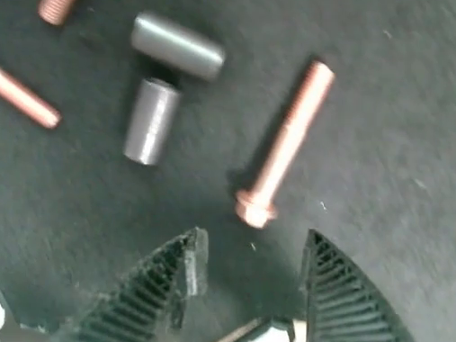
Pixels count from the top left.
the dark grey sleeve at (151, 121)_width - 1.7cm
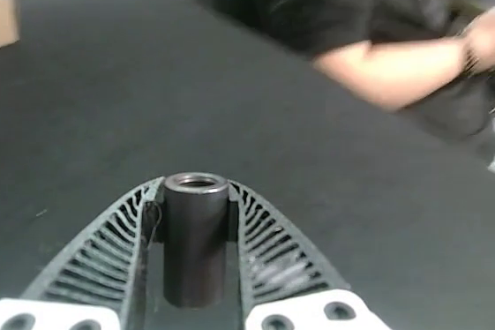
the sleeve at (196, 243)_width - 2.0cm
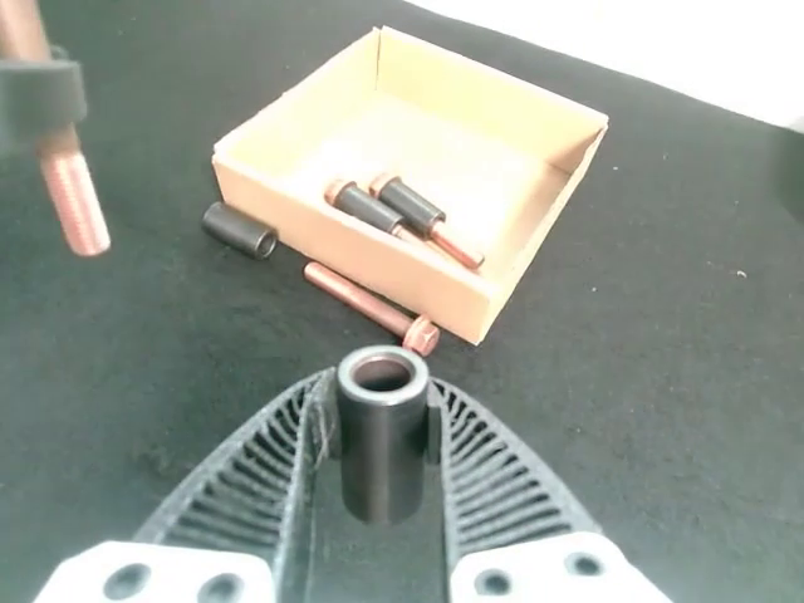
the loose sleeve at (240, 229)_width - 1.7cm
